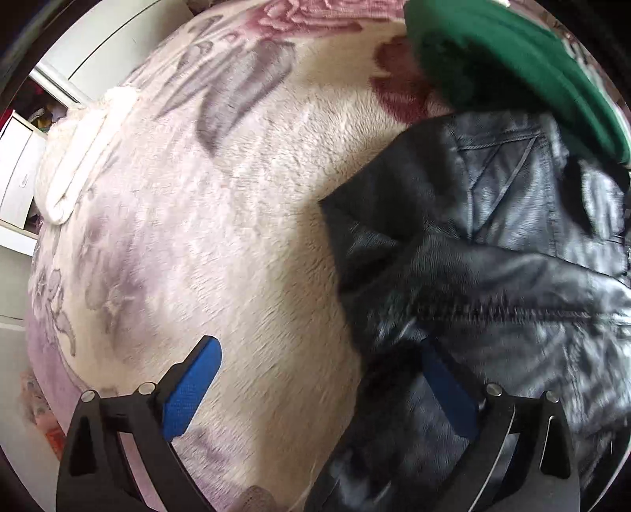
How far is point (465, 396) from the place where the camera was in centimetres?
6.0

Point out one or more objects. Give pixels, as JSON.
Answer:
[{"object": "black leather jacket", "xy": [493, 276]}, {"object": "floral plush blanket", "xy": [217, 236]}]

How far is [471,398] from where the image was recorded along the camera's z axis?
0.186ft

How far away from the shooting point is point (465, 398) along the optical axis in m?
0.059

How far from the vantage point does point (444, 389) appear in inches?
2.96

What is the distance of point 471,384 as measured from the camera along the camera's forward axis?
0.064 meters
